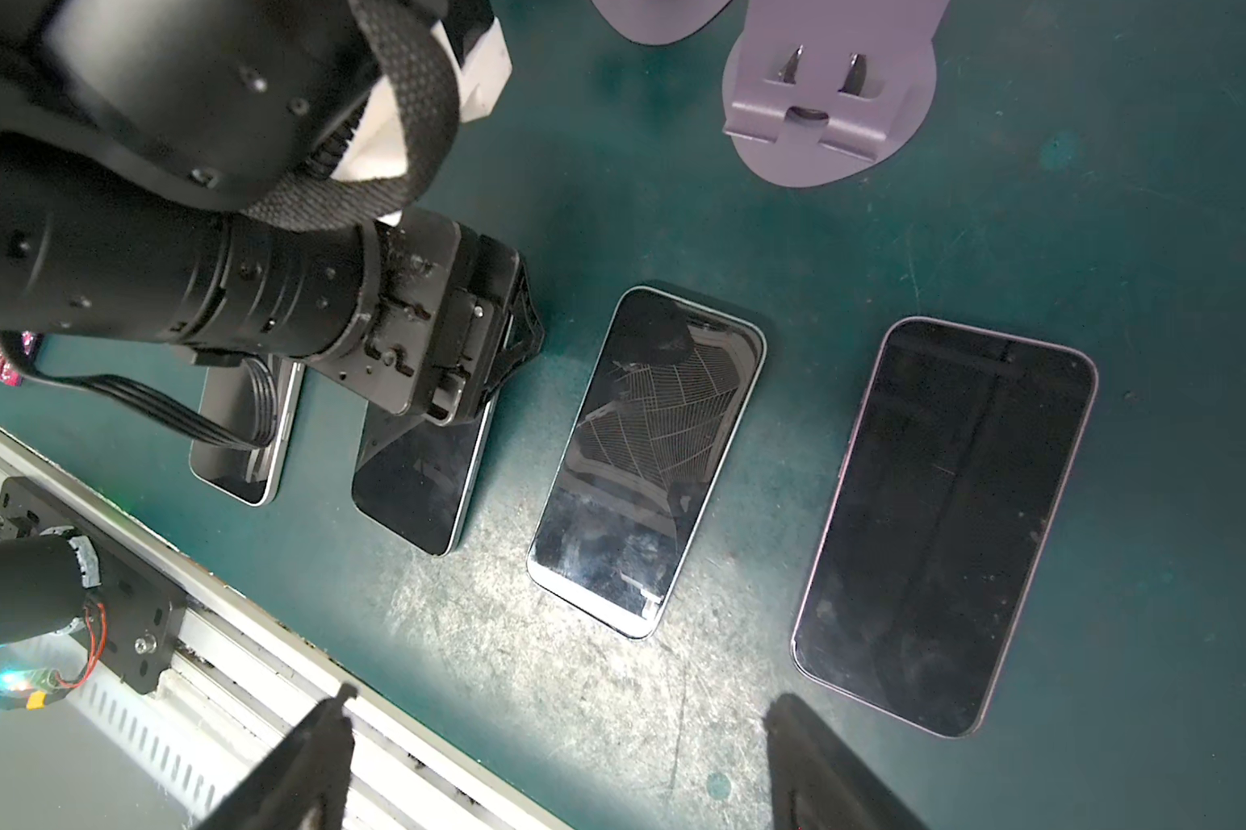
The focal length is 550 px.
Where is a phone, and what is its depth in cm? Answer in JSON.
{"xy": [975, 409], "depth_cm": 21.2}
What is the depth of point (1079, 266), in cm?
20.8
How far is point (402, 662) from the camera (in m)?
0.304
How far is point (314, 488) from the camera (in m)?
0.327
